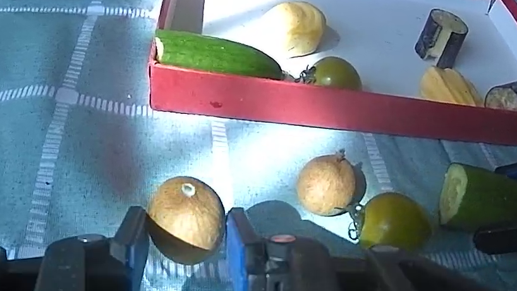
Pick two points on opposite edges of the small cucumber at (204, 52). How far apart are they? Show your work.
Real size ≈ 7.3 cm
Edges: (155, 44), (279, 65)
Apparent size = √((279 - 155)² + (65 - 44)²) = 126 px
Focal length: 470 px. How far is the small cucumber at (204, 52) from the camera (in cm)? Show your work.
Depth = focal length × real size / apparent size = 470 × 7.3 / 126 = 27.2 cm
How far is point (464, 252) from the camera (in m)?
0.207
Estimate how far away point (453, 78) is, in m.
0.275
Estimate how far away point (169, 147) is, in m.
0.252
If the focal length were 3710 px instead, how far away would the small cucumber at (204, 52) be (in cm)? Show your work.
Depth = focal length × real size / apparent size = 3710 × 7.3 / 126 = 214.9 cm
